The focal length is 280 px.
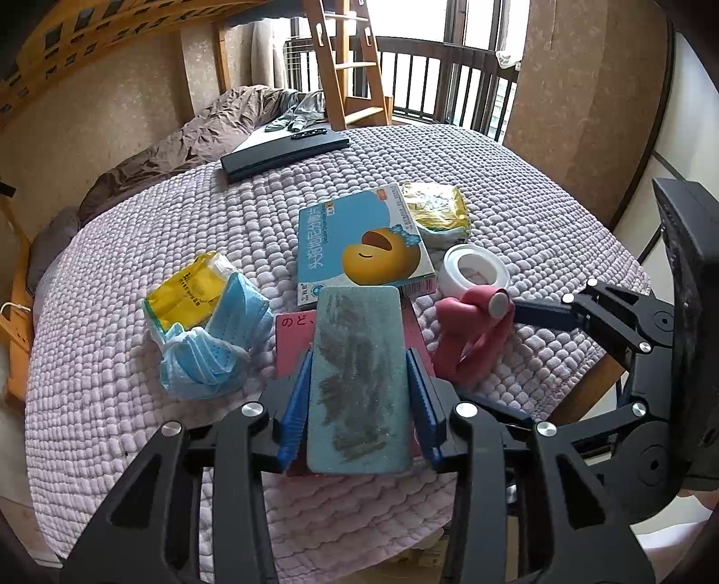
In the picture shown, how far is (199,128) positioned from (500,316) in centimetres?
202.8

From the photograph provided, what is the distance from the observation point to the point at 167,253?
20.3 centimetres

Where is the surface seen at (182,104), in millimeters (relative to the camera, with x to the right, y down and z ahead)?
(-1459, -1581, 1554)

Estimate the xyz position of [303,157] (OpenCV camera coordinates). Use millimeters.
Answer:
(-63, -161, 297)

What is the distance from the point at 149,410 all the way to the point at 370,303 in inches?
5.92

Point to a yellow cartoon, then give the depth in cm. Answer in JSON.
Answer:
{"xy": [366, 243], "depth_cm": 16.2}

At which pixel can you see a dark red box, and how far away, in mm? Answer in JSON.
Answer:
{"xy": [292, 337], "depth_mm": 137}

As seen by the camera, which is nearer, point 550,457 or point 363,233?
point 550,457

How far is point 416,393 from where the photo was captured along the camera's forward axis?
96 mm

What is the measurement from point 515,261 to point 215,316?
0.732 feet

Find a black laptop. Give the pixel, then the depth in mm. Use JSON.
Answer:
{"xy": [283, 148], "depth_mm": 295}

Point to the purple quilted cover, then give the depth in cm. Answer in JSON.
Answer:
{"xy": [538, 215], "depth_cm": 24.8}

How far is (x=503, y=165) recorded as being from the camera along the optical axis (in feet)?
1.057

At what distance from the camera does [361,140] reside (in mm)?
340

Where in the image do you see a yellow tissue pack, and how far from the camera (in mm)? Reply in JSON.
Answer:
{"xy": [189, 291], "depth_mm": 156}

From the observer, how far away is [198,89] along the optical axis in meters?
1.506

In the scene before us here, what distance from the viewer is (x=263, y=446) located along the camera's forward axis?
66mm

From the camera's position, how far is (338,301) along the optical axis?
0.127 meters

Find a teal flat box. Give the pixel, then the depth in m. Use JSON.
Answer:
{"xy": [357, 377], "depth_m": 0.106}

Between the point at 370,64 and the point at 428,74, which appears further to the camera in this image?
the point at 428,74

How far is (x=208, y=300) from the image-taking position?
0.154 meters

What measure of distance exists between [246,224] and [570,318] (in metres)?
0.254

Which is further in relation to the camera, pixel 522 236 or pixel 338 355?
pixel 522 236
